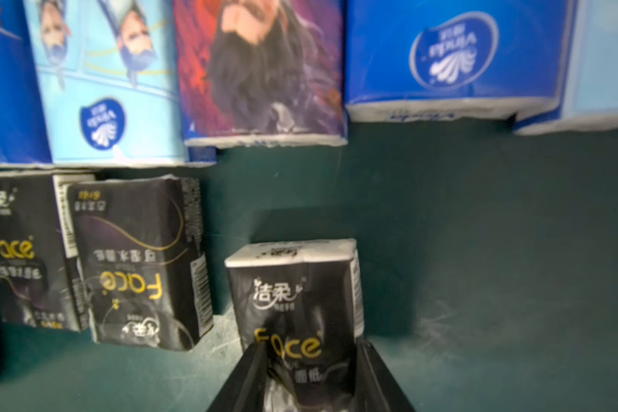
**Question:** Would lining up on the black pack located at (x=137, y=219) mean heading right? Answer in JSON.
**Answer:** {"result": false}

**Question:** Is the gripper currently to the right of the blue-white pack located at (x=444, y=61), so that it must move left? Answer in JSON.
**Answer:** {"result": false}

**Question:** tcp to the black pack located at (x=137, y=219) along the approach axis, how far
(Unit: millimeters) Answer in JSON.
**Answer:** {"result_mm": 17}

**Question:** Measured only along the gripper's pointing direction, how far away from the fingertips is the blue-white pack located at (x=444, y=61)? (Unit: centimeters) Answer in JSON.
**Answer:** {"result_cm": 1.0}

